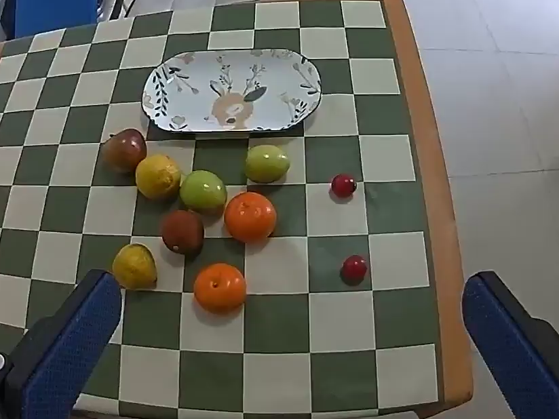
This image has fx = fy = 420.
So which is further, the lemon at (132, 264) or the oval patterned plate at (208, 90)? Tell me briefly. The oval patterned plate, I'd say.
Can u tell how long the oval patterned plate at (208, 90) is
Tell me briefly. Estimated 273 mm.
